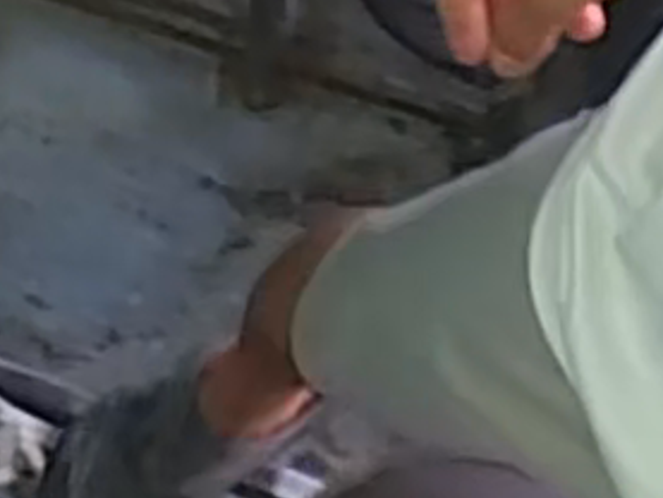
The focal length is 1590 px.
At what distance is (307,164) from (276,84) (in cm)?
12.8

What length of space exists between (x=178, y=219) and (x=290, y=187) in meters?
0.173

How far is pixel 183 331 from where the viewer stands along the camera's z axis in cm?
222.8

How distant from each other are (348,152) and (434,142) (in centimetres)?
12.7

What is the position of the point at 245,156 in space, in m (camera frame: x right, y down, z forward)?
(-0.128, -0.137, 2.344)

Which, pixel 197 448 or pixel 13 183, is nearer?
pixel 197 448

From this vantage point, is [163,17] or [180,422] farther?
[163,17]

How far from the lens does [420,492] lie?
3.611 ft

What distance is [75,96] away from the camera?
2385 mm

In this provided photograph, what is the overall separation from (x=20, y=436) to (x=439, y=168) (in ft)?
3.599

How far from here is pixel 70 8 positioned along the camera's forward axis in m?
2.447

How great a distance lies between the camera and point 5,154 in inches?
92.63

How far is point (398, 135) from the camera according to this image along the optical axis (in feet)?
7.692

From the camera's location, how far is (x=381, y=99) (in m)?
2.348

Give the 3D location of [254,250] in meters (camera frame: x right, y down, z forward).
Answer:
(-0.110, 0.001, 2.278)

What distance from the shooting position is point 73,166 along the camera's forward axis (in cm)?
234.4

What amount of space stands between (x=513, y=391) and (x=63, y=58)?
1782mm

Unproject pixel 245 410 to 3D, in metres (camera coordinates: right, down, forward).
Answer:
(-0.066, 0.122, 1.217)

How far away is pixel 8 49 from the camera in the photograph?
2407mm

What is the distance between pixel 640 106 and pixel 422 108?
1.741m

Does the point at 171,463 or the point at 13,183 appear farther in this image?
the point at 13,183
